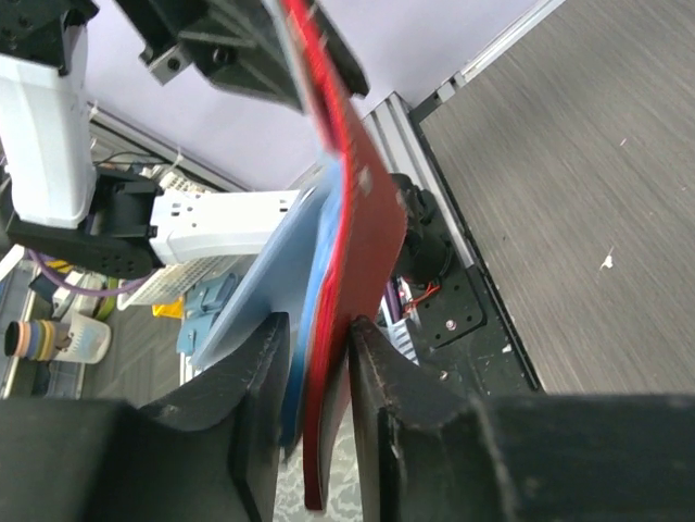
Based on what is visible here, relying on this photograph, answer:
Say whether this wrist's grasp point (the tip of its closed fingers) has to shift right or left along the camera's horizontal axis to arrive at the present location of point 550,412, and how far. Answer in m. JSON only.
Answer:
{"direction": "right", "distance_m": 0.025}

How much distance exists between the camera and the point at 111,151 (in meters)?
0.672

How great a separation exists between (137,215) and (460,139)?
0.396m

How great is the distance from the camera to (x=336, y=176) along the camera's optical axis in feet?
0.401

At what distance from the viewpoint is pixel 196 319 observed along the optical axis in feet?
2.725

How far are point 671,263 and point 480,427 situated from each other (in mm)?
435

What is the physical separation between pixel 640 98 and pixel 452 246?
0.748ft

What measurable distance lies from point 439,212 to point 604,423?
1.823ft

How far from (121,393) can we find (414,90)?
2.901 meters

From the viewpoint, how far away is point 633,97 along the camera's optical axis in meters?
0.467

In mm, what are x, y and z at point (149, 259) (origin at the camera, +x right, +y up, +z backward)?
(-189, 1, -438)

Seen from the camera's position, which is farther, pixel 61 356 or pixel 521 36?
pixel 61 356

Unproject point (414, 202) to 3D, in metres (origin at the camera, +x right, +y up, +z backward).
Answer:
(0.064, 0.056, -0.458)

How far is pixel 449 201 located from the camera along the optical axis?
592mm

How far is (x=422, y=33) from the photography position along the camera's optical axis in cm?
66.6

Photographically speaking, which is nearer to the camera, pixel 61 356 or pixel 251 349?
pixel 251 349

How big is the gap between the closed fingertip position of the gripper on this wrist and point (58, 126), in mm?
279

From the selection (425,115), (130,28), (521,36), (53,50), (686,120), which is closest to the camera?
(53,50)

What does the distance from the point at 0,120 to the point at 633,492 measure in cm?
39.0

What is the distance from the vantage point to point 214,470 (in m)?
0.055

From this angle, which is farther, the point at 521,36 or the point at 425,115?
the point at 425,115

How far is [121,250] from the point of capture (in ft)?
1.381

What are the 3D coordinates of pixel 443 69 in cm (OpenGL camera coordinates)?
(14.4, 28.9, -71.6)

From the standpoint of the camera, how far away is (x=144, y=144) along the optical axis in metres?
0.679

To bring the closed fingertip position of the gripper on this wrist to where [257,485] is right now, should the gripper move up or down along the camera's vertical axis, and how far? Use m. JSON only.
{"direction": "down", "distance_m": 0.021}

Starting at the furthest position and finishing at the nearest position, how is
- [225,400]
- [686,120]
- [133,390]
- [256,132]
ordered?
[133,390], [256,132], [686,120], [225,400]

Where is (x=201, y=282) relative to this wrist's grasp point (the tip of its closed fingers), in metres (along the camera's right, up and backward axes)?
(-0.273, -0.021, -0.747)
